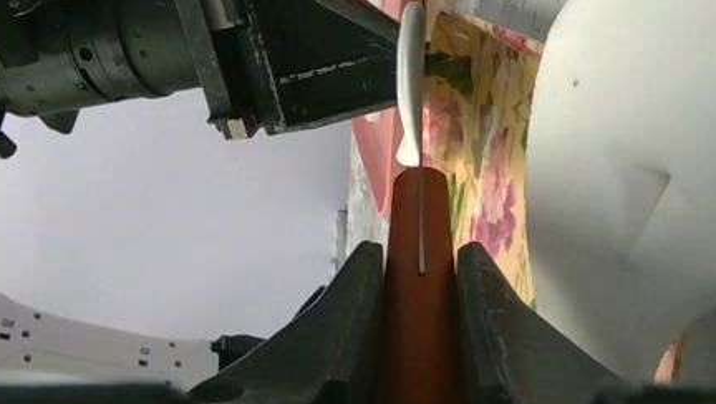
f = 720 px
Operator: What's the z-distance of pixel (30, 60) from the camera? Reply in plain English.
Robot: It's about 317 mm away.
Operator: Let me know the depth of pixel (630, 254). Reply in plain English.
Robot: Somewhere near 119 mm.
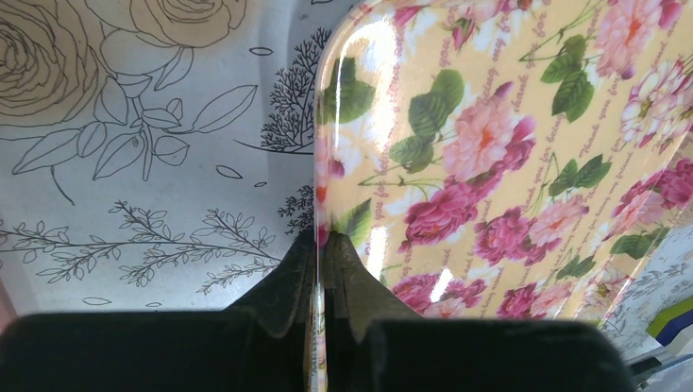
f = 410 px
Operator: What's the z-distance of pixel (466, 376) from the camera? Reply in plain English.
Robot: It's about 30 mm away.
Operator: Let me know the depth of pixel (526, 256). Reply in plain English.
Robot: Somewhere near 212 mm.
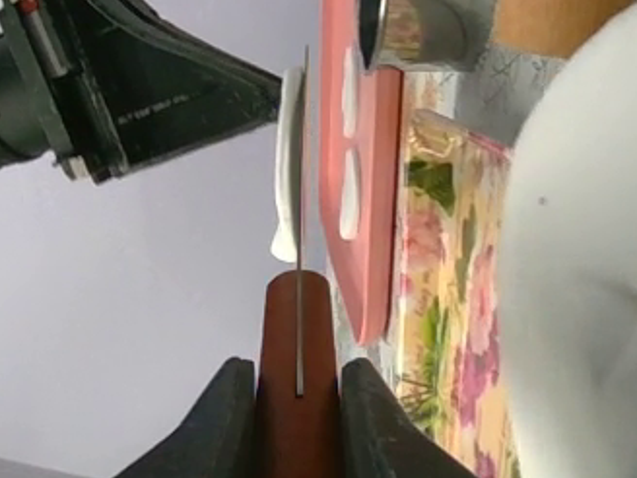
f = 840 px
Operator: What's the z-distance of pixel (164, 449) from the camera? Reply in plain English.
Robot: It's about 96 mm away.
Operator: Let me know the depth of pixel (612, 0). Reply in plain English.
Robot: Somewhere near 149 mm.
